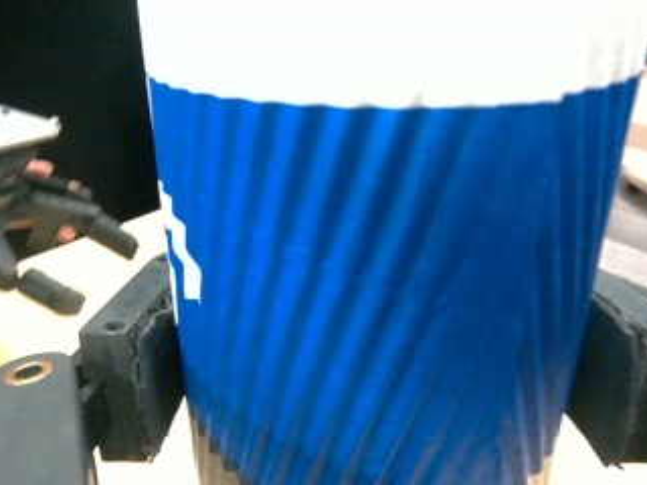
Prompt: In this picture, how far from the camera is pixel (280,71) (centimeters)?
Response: Close to 4.3 cm.

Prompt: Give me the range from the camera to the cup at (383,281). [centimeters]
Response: 4.8 cm, roughly.

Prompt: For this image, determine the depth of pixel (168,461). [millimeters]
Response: 310 mm from the camera.

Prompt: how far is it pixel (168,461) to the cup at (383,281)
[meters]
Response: It comes to 0.324 m.

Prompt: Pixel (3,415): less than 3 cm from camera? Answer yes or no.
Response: no

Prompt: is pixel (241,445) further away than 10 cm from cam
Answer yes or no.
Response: no

